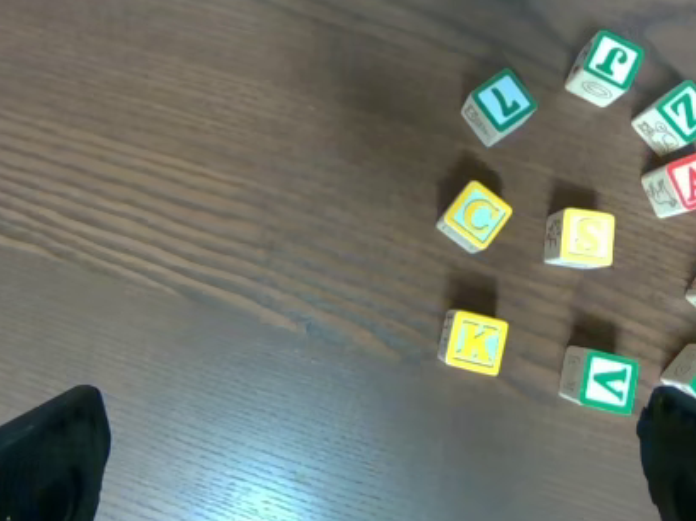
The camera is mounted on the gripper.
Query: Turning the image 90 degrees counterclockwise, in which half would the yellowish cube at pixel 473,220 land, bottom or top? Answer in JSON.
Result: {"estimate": "top"}
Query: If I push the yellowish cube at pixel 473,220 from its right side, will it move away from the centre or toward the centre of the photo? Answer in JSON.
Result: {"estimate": "toward the centre"}
